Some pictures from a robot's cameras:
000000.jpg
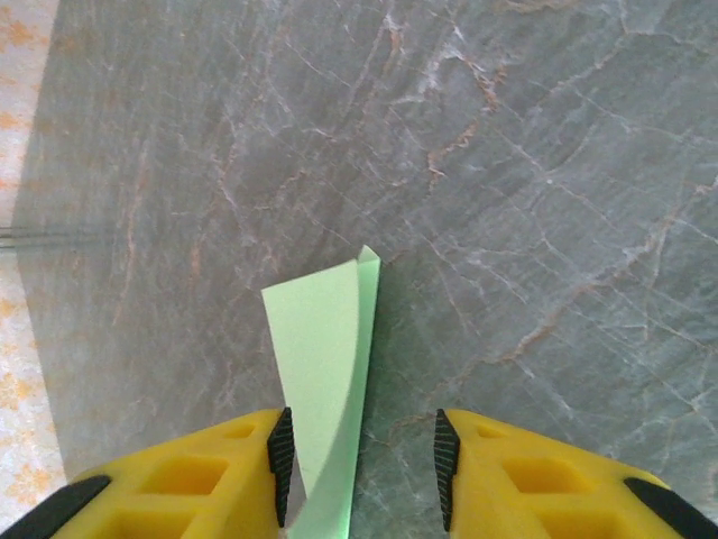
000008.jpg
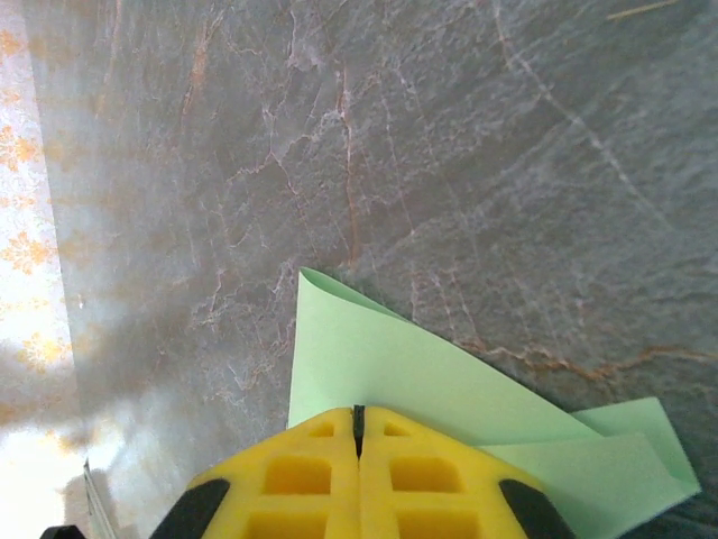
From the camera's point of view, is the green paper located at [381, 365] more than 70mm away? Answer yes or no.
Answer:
yes
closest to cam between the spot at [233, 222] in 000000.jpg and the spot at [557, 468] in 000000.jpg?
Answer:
spot at [557, 468] in 000000.jpg
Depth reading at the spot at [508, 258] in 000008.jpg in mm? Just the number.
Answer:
68
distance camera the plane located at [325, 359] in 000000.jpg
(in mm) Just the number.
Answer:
209
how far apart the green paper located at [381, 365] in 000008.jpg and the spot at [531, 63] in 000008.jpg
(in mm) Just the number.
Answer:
61
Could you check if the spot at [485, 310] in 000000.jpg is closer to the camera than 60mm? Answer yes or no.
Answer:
no
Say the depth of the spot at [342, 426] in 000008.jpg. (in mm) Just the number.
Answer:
81
